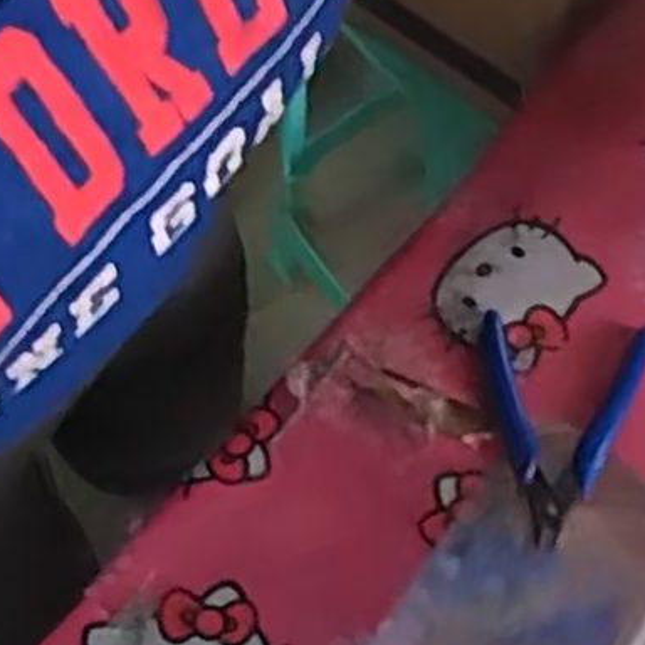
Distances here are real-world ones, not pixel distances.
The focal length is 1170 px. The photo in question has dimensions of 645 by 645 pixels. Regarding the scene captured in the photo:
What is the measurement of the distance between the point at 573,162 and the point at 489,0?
4.97 inches

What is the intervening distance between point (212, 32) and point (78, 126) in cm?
4.1

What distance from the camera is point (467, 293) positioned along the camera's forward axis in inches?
23.73

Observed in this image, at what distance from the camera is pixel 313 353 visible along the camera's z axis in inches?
23.37

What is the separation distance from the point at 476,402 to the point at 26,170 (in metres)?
0.347

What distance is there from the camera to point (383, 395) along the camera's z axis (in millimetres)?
581

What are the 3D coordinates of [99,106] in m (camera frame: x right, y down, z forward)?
(-0.050, -0.049, 0.279)

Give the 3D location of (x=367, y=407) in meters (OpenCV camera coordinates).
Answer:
(0.022, 0.043, 0.583)

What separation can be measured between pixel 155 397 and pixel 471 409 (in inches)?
10.53

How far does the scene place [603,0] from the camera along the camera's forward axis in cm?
66.9

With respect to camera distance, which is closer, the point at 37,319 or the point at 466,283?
the point at 37,319

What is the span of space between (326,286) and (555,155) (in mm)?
675

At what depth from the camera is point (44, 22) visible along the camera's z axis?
0.863ft

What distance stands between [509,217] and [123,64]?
1.218ft

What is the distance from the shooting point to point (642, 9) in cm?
64.4

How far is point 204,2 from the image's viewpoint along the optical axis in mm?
287

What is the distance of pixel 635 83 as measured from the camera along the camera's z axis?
645mm

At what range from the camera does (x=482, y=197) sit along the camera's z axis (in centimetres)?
63.3

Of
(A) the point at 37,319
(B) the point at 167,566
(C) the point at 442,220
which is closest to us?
(A) the point at 37,319

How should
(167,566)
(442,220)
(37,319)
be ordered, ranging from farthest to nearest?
(442,220), (167,566), (37,319)

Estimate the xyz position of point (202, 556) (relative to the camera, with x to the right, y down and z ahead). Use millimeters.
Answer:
(-57, 111, 553)

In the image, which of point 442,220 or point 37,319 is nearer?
point 37,319
